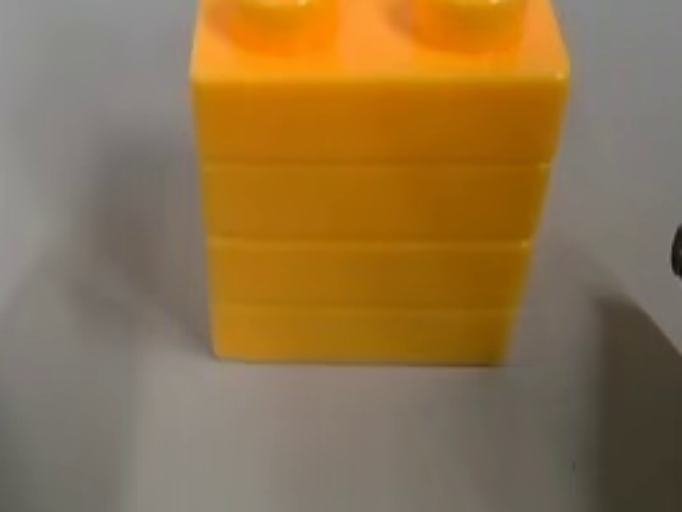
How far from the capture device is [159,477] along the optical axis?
0.325 ft

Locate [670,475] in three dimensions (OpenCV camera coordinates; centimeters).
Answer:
(3.2, 2.1, 10.1)

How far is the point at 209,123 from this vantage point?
86 mm

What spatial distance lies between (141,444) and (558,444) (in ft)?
0.138

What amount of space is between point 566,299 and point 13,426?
2.44 inches

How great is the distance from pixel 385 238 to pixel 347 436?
22 millimetres

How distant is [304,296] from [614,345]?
3.6 centimetres

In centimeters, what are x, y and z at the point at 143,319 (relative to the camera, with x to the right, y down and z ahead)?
(-2.2, 0.7, 11.0)

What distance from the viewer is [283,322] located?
0.330ft

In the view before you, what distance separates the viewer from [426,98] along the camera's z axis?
8.5 centimetres

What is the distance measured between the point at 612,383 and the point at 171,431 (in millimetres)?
46

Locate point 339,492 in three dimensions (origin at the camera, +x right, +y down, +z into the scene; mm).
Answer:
(0, 23, 99)

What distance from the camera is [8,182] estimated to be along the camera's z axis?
123 millimetres

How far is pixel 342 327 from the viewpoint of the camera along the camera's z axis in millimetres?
101

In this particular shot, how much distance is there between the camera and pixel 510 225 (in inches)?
3.69

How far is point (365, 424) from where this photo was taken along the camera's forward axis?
4.08 inches

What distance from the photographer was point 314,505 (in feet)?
0.323
